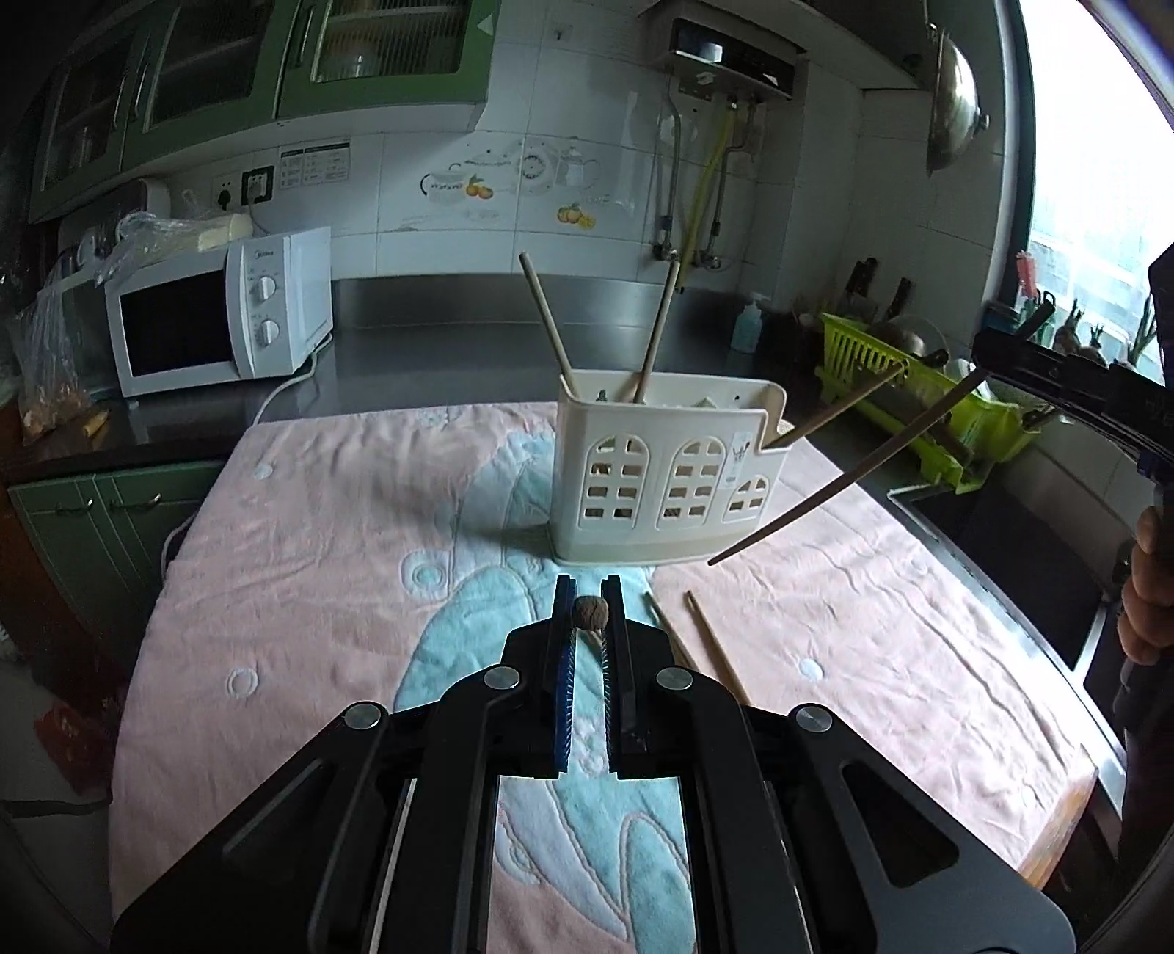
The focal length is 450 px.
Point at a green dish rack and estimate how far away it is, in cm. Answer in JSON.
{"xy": [976, 419], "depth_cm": 53.6}
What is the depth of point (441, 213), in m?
0.88
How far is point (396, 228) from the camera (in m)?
0.86
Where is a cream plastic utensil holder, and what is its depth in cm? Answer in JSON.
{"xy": [670, 478], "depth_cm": 33.0}
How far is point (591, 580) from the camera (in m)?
0.35
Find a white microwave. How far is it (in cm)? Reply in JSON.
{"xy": [242, 310], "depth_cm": 53.0}
